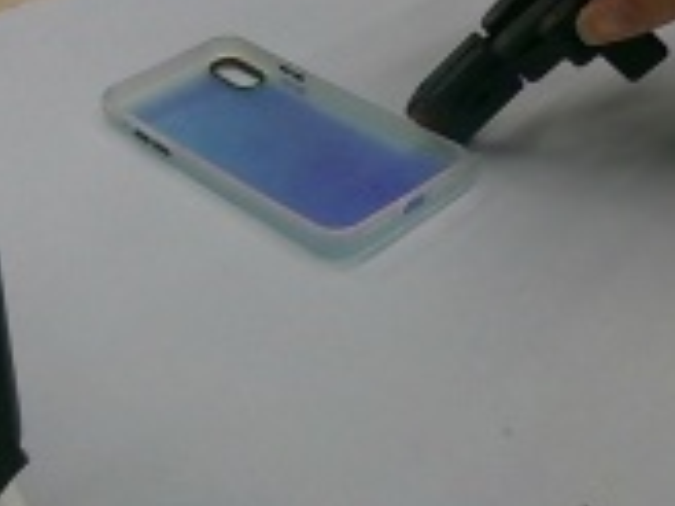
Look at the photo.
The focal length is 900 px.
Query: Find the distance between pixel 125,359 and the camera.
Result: 267 millimetres.
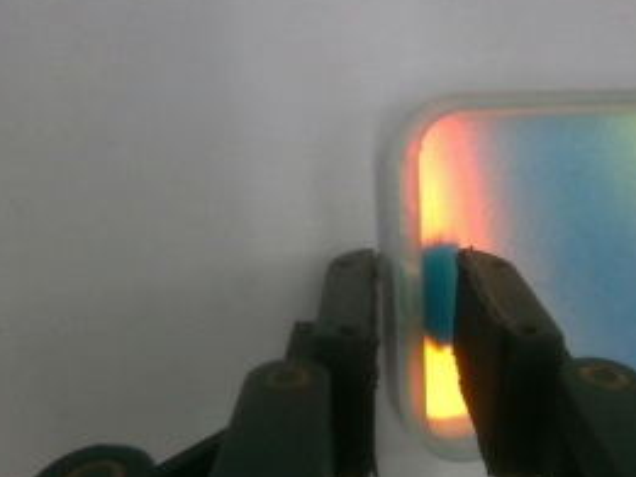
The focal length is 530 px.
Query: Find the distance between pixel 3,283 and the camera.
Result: 105 millimetres.
